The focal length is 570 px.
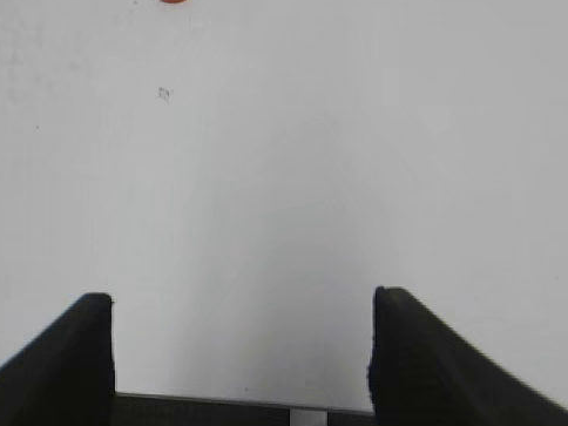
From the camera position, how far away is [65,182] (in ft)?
1.085

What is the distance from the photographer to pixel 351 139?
36.6 cm

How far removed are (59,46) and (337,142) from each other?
0.190 meters

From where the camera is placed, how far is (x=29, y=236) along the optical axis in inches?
12.43

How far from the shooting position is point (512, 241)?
0.352 m

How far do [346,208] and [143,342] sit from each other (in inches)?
5.51

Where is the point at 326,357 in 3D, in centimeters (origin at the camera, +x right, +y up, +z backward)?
(2.3, -7.8, -31.1)

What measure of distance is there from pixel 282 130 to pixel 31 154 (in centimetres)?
15.2

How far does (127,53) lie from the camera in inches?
14.63

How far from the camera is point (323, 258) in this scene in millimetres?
332

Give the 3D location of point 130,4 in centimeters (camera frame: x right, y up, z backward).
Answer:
(-10.4, 14.1, -38.7)

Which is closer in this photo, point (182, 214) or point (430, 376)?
point (430, 376)

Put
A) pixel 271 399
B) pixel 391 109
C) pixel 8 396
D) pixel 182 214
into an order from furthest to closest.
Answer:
1. pixel 391 109
2. pixel 182 214
3. pixel 271 399
4. pixel 8 396

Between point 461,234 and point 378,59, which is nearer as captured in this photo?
point 461,234

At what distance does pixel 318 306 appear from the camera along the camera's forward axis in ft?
1.053

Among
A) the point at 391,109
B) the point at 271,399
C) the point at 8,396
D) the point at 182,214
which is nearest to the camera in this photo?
the point at 8,396

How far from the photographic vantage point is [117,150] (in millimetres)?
343

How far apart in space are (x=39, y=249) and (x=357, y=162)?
0.636 feet

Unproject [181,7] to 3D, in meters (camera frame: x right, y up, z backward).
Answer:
(-0.070, 0.140, -0.391)

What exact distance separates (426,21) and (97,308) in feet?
1.199

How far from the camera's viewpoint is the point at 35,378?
83 millimetres

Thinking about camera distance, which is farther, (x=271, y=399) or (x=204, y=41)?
(x=204, y=41)

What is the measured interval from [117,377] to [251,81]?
0.654 ft
